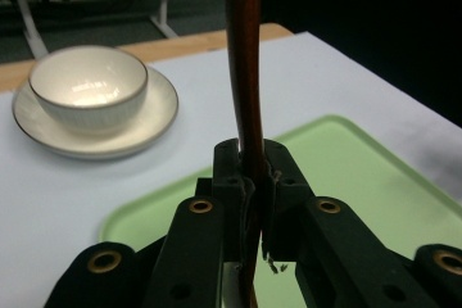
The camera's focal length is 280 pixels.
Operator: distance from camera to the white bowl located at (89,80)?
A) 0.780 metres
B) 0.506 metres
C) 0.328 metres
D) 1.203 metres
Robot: C) 0.328 metres
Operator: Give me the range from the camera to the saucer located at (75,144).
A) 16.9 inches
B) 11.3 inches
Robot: B) 11.3 inches
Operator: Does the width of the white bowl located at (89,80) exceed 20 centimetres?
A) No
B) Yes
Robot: A) No
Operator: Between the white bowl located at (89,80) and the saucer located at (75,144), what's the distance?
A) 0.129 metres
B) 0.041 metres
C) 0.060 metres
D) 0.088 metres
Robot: D) 0.088 metres
